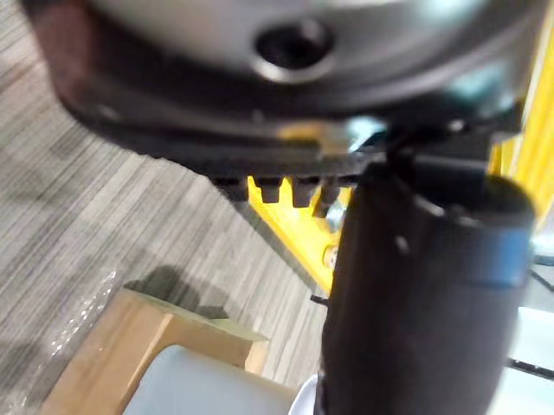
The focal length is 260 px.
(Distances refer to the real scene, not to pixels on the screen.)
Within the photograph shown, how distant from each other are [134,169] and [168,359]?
459mm

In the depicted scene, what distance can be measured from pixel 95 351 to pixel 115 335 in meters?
0.060

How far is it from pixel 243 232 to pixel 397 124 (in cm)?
101.4

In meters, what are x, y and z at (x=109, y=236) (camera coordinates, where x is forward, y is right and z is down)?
(0.636, -0.434, 0.035)

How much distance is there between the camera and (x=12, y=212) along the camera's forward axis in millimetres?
491

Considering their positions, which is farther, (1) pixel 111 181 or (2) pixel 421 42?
(1) pixel 111 181

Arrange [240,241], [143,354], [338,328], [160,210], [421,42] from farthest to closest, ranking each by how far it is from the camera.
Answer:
[240,241] → [160,210] → [143,354] → [338,328] → [421,42]

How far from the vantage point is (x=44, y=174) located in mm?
524

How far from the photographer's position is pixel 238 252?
3.375 ft

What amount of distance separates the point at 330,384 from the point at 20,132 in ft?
2.287

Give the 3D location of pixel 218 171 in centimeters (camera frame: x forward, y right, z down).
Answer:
(6.8, -1.8, -1.3)

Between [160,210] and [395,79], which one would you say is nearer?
[395,79]

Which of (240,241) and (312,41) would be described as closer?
(312,41)

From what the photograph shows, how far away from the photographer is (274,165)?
0.064m

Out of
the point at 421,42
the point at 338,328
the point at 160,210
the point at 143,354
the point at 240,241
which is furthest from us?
the point at 240,241

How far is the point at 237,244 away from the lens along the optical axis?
3.338 feet

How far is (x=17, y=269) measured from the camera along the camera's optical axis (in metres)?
0.506

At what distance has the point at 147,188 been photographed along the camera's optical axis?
699mm

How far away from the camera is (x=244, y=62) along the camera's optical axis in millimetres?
41

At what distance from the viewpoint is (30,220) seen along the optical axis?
0.515 meters

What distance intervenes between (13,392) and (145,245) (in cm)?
38.7

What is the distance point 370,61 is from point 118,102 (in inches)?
1.62

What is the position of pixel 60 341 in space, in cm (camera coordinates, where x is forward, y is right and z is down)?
(57.9, -50.8, 26.7)
